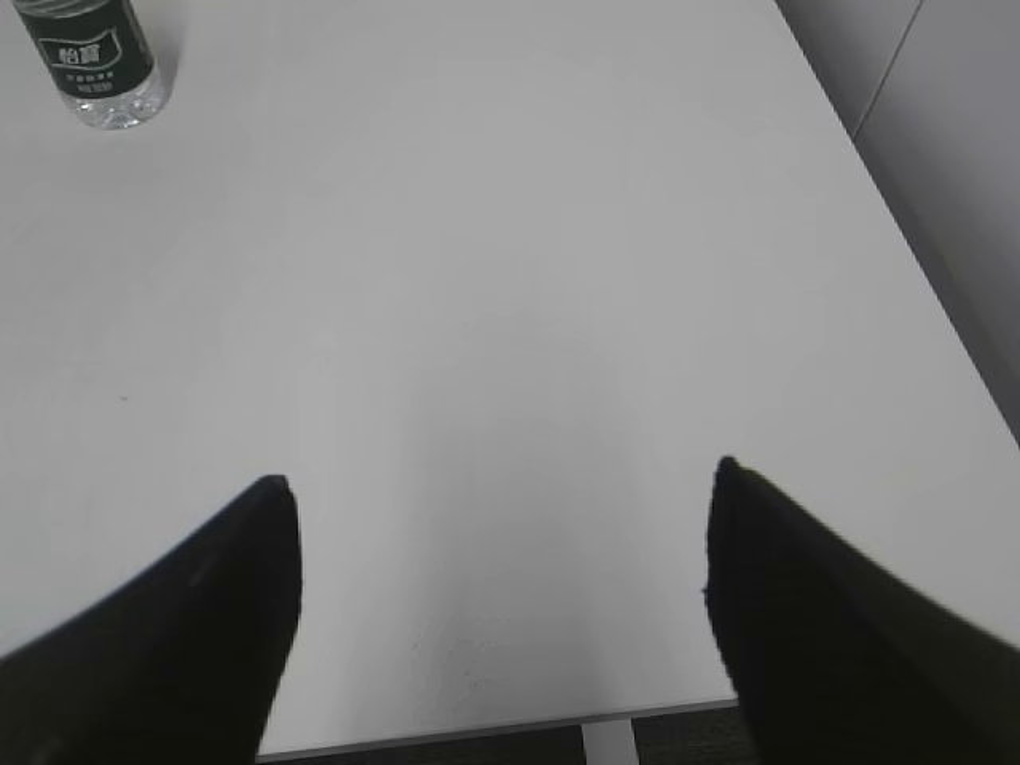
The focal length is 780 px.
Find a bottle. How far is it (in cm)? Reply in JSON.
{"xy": [90, 40], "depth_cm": 44.6}
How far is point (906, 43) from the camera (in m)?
0.524
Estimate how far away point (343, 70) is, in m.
0.543
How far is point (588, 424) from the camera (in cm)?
38.8
